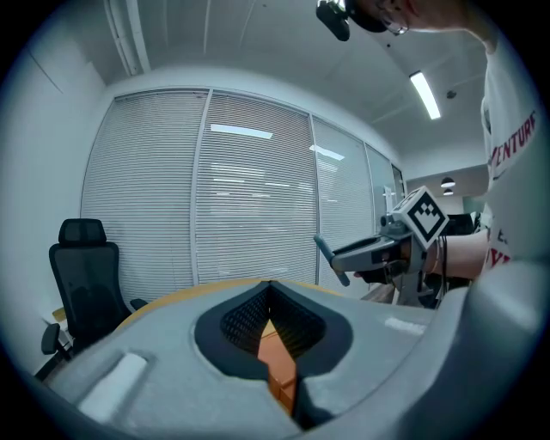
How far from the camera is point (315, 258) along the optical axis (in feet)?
4.00

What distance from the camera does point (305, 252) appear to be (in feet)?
3.85

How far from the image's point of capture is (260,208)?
1022mm

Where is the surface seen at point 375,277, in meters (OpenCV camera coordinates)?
(0.177, 0.103, 0.180)

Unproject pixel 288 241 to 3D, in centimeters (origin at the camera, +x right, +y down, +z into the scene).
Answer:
(12.4, 20.5, 110.7)

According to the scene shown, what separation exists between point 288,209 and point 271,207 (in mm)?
153

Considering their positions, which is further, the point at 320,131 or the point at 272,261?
the point at 320,131

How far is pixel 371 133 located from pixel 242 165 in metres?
2.59

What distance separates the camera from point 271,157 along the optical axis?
1.07 metres

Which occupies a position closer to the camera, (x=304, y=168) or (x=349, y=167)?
(x=304, y=168)

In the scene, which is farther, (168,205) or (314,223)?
(314,223)

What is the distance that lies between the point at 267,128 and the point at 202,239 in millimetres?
1110

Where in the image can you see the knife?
[328, 260]

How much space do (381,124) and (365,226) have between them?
2718 mm

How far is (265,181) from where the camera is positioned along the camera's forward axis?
1.04 m

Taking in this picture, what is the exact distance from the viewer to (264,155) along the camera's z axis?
3.436 feet

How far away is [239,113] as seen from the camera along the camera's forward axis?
0.97 meters

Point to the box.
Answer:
(279, 379)

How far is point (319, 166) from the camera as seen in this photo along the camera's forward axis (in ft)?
4.19
